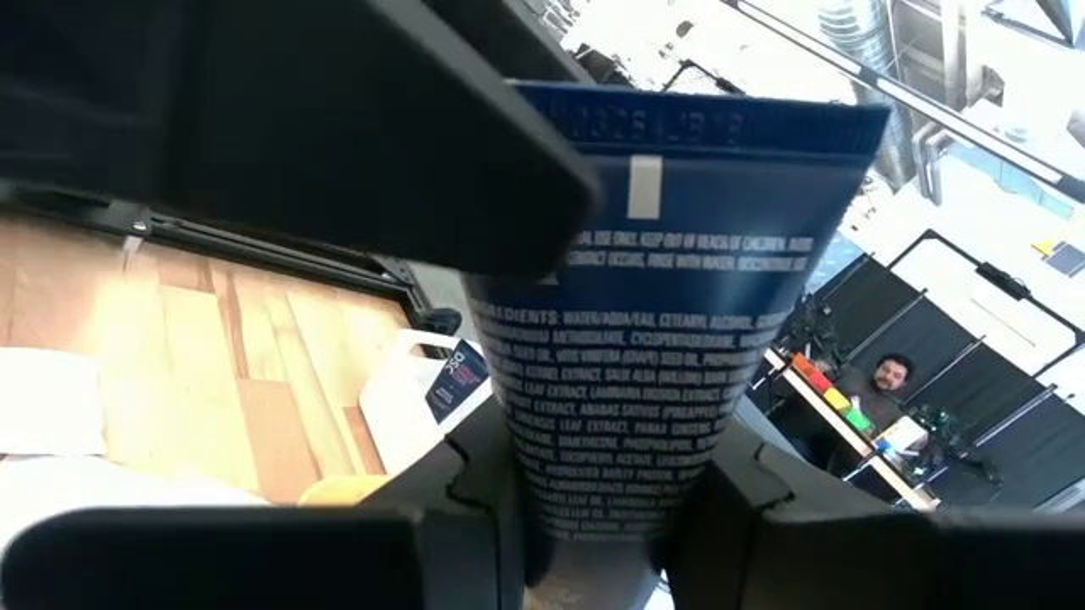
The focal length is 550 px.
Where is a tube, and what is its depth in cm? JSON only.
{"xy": [628, 339], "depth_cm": 6.0}
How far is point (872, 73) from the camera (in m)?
3.522
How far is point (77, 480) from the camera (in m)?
0.327
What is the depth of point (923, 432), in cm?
251.9
